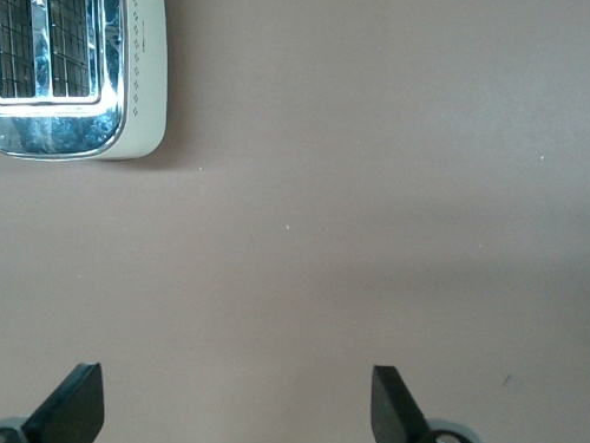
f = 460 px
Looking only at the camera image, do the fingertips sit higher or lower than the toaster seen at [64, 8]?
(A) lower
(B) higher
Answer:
A
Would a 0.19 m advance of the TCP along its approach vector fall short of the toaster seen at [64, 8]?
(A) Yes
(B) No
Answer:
A
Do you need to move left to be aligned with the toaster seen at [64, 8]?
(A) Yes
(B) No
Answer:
A
